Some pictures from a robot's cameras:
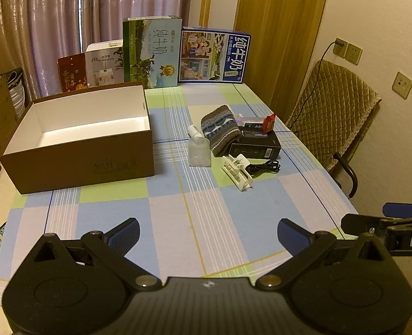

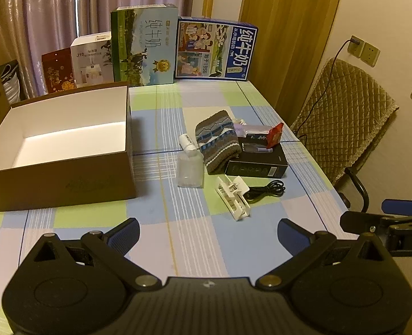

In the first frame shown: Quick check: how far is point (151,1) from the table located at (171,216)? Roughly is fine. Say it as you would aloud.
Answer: One hundred fifty-six centimetres.
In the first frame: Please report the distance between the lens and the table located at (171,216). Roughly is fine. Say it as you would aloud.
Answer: Thirty-eight centimetres.
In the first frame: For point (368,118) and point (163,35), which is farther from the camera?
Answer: Point (368,118).
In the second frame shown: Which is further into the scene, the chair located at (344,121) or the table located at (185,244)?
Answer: The chair.
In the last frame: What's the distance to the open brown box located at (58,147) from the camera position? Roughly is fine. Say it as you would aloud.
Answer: Forty-three centimetres.
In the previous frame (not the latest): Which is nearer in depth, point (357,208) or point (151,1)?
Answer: Point (357,208).
